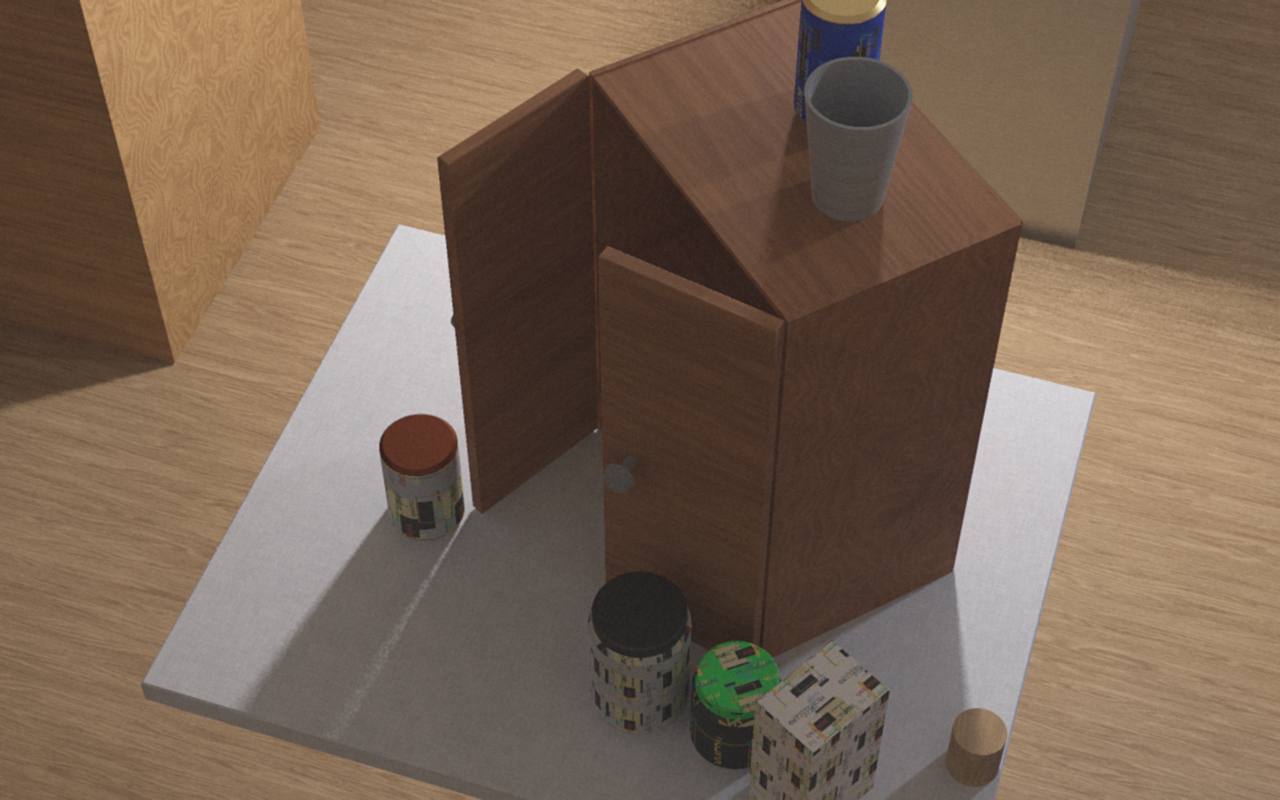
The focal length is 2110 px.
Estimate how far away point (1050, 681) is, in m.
2.662
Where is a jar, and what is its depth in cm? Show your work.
Position in the image: (639, 652)
Edges: (589, 652), (689, 652)
Apparent size = 689 − 589 = 100 px
True size ≈ 8.6 cm
Distance = focal length × true size / apparent size = 2110 × 8.6 / 100 = 181.5 cm
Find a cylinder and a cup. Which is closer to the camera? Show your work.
Cylinder: pixel (976, 747), depth ≈ 182.4 cm
Cup: pixel (849, 151), depth ≈ 157.8 cm
Compare the depths: 157.8 < 182.4
Answer: cup
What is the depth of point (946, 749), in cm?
188.6
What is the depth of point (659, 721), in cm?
187.9
